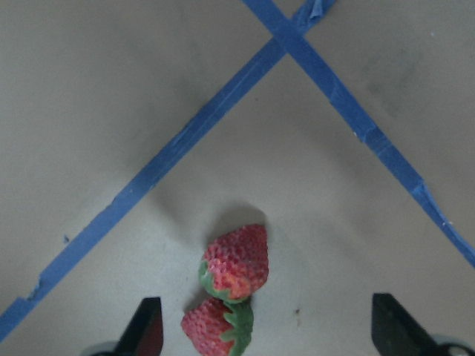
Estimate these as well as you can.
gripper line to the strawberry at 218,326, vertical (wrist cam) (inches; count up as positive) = -0.5
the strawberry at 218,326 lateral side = left
